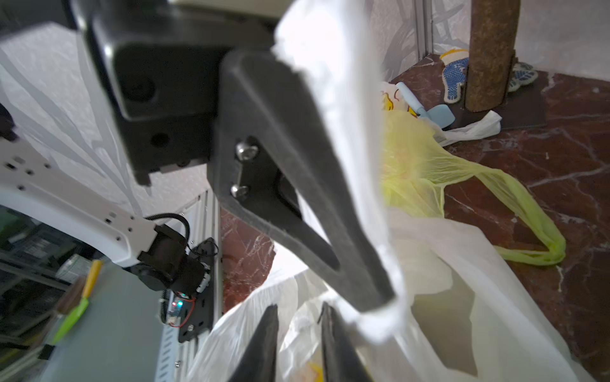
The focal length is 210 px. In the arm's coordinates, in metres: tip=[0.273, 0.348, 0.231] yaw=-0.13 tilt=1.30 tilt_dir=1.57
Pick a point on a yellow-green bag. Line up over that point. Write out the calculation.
Yellow-green bag: at (423, 166)
Spot straight below the gripper: below the image
Offset right in the image ≈ 0.123 m
Offset up in the image ≈ 0.214 m
Image right, in the arm's axes = (cos(yaw), sin(yaw)) = (cos(-0.13), sin(-0.13)) = (0.992, -0.130)
Image up, in the arm's axes = (-sin(yaw), cos(yaw)) = (0.130, 0.992)
Move = offset right × image right + offset up × image up = 0.123 × (0.992, -0.130) + 0.214 × (0.130, 0.992) = (0.150, 0.196) m
Goal = tip + move = (0.273, 0.348) + (0.150, 0.196) = (0.423, 0.544) m
Distance to move = √(0.150² + 0.196²) = 0.247 m
Already lined up (within 0.02 m)? 0.247 ≥ 0.02, so no
